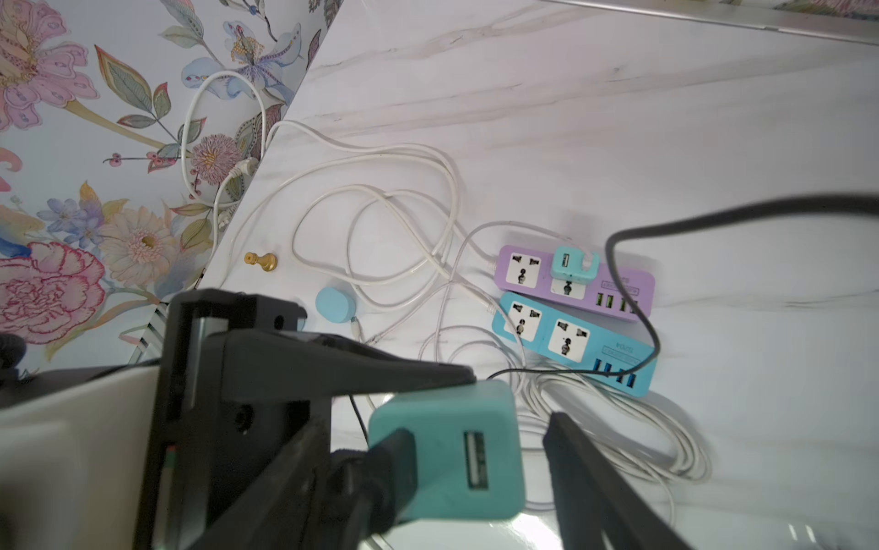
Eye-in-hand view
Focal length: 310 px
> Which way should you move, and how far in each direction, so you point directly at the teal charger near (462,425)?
right 9 mm, up 5 mm
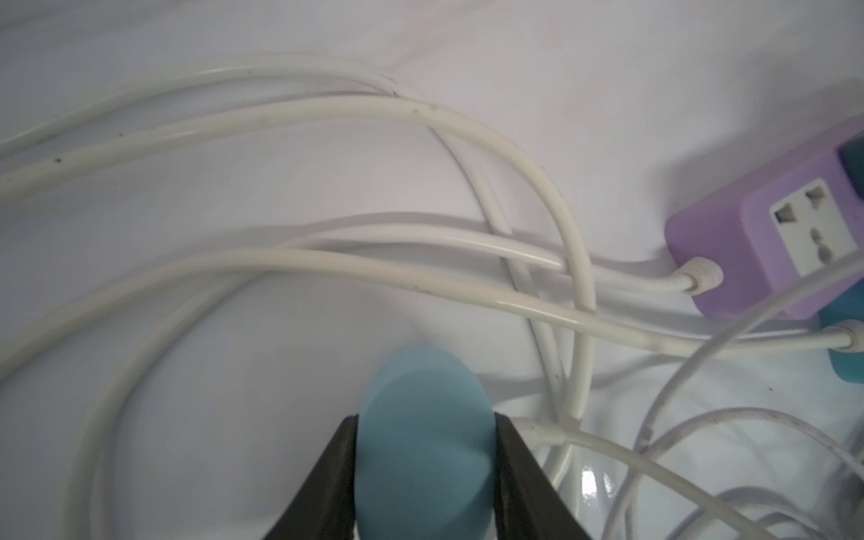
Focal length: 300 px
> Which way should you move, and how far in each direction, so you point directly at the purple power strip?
right 117 mm, up 45 mm
